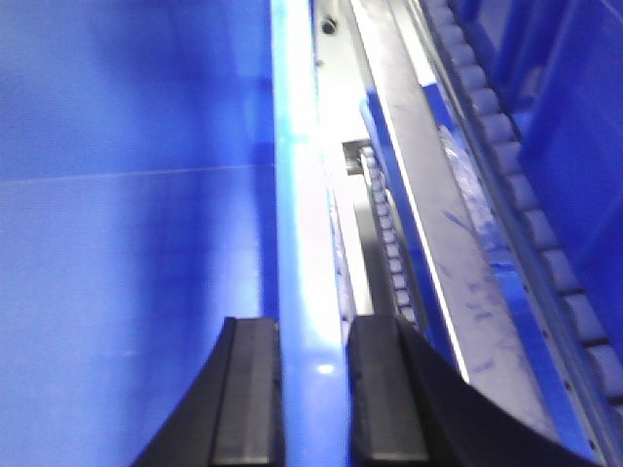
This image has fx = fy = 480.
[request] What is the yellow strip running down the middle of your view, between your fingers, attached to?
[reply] The strip is blue, not yellow, and its attachment isn't clear.
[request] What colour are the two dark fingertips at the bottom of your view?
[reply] They are black.
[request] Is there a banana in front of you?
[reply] No, there is no banana in view.
[request] Does the camera see the side rail seen at 458,264 at a greater distance than the spot at 606,54? True or false?
[reply] true
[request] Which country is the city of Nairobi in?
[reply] Kenya
